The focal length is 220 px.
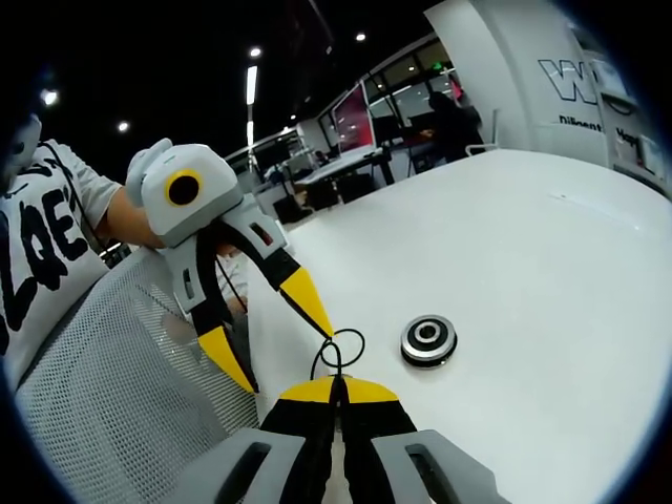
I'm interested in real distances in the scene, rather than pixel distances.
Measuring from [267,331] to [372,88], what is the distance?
4413 millimetres

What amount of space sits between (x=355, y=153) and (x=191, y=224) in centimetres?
70.3

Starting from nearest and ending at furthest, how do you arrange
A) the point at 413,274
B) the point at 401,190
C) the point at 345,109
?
1. the point at 413,274
2. the point at 401,190
3. the point at 345,109

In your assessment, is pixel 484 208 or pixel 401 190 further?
pixel 401 190

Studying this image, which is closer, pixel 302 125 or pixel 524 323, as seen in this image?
pixel 524 323

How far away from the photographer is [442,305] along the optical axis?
0.624 feet

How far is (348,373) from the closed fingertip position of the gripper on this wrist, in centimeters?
4.8

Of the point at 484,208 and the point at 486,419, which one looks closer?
the point at 486,419

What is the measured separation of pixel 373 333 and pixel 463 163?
2.421 feet

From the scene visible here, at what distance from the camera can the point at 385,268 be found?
0.275 metres

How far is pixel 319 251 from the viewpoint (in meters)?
0.385

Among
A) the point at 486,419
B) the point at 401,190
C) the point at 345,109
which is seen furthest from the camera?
the point at 345,109

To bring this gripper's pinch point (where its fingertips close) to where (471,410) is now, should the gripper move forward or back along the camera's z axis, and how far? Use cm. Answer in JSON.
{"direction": "back", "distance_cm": 2.3}

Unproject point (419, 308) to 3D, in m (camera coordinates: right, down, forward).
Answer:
(0.076, 0.039, 0.199)

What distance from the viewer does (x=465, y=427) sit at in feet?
0.309

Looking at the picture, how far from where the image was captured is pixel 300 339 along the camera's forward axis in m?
0.218

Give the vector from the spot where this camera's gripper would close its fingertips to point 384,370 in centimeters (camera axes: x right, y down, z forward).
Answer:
(3.1, 1.9, 3.2)

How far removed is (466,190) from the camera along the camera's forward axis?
40.9 centimetres

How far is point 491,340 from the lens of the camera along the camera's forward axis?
0.450ft

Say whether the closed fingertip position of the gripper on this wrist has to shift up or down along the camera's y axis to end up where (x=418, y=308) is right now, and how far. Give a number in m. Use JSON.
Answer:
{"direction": "up", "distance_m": 0.022}

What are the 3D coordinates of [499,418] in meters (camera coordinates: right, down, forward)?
(0.101, 0.096, 0.087)

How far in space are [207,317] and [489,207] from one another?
418 mm

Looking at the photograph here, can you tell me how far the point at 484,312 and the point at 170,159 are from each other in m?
0.271

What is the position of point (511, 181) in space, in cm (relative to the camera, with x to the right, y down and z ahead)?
(41.0, -20.4, 38.2)

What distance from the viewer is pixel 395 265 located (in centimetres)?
27.2

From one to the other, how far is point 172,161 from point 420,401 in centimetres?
23.0

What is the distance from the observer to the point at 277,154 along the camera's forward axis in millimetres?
3144
